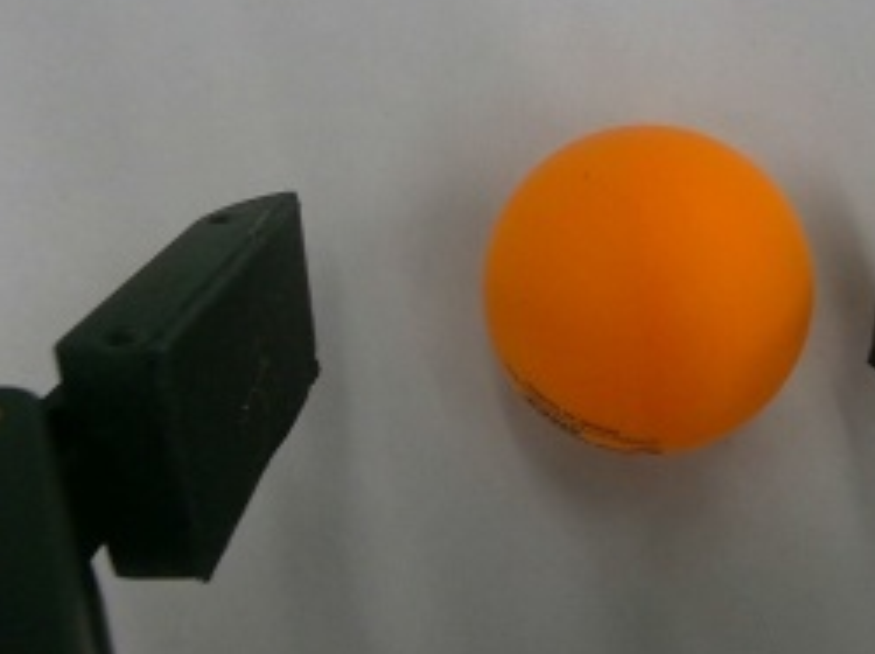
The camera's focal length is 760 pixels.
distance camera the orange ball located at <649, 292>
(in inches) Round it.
3in
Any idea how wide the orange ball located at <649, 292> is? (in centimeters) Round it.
4cm
